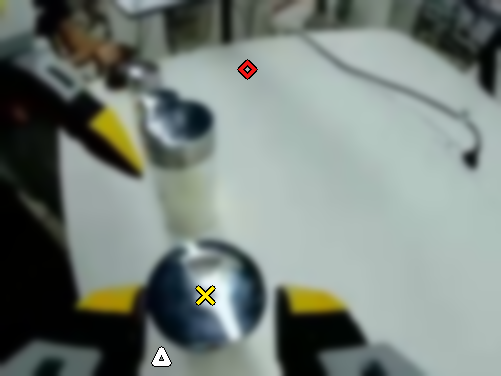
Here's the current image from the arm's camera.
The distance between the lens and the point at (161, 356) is 180 millimeters.
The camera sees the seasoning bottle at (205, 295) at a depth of 112 millimeters.
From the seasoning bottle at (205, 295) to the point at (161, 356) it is 125 millimeters.
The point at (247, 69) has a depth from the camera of 473 millimeters.
